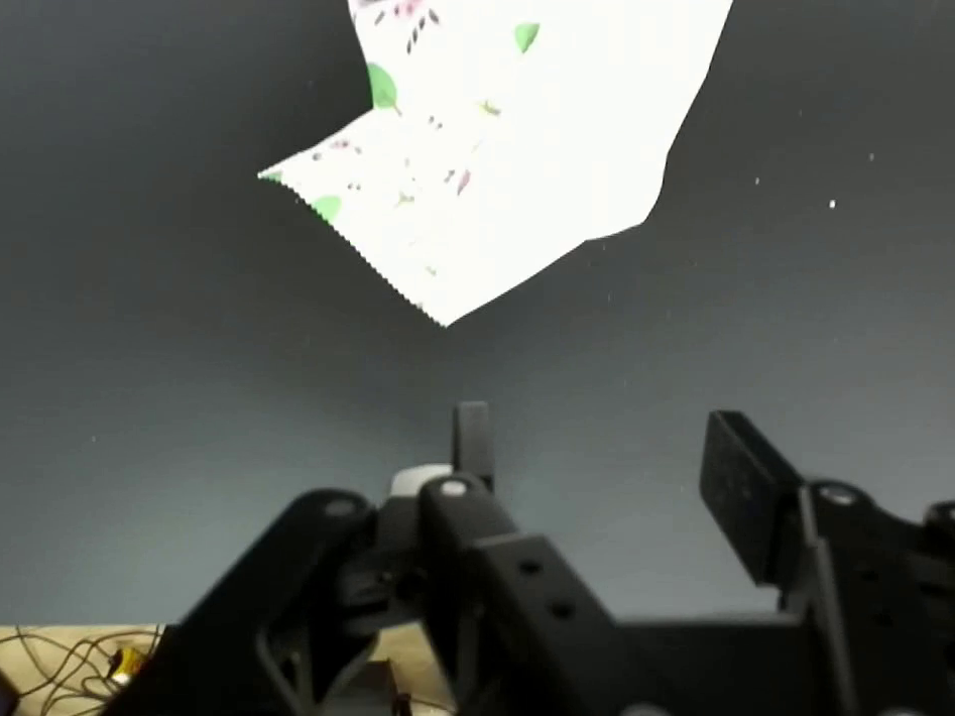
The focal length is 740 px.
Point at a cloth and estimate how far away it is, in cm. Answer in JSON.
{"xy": [496, 167], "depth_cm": 31.4}
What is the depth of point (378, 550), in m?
0.12
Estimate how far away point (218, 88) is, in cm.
29.6
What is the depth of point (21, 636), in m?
1.99
